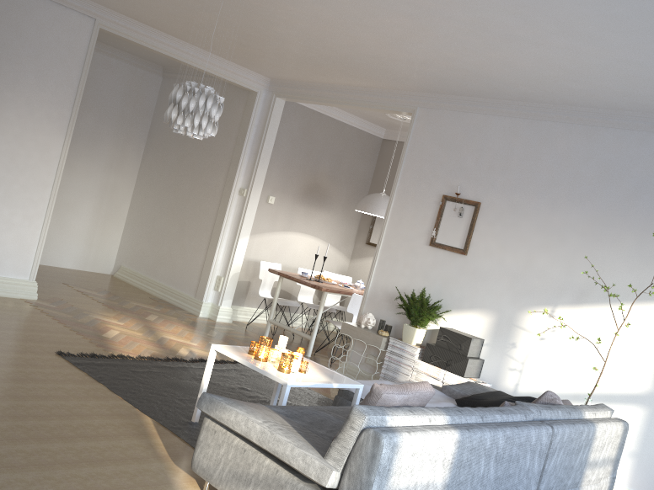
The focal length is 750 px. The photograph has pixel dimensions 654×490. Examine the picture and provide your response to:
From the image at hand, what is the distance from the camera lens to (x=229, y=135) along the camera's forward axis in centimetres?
859

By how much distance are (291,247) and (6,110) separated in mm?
3829

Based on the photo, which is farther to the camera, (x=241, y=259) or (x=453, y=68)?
(x=241, y=259)

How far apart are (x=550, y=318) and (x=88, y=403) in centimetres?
345

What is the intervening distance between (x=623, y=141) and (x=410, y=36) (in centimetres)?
186

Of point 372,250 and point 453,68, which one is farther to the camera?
point 372,250

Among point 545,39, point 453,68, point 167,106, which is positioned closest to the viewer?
point 545,39

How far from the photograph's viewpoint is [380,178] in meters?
9.94

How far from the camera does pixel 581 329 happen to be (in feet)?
18.5

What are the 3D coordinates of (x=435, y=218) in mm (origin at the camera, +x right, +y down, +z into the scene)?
(964, -236, 6665)

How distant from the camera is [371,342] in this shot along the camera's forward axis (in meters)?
6.54

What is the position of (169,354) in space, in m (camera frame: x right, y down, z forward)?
(-1.32, 0.92, 6.24)

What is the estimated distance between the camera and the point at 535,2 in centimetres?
382

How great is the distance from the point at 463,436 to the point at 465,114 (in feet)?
12.8

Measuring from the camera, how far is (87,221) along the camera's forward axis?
9.39 metres

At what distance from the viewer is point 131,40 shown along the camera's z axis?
7.16 meters

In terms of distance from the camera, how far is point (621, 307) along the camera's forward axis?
520cm

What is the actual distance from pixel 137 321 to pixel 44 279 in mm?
1560

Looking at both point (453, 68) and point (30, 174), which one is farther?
point (30, 174)

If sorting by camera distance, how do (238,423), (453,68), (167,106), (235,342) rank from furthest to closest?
(167,106)
(235,342)
(453,68)
(238,423)

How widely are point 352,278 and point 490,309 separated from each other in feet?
13.0

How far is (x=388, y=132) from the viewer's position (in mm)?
9878

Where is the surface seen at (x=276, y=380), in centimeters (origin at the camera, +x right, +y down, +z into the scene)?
(-28, 76, 422)
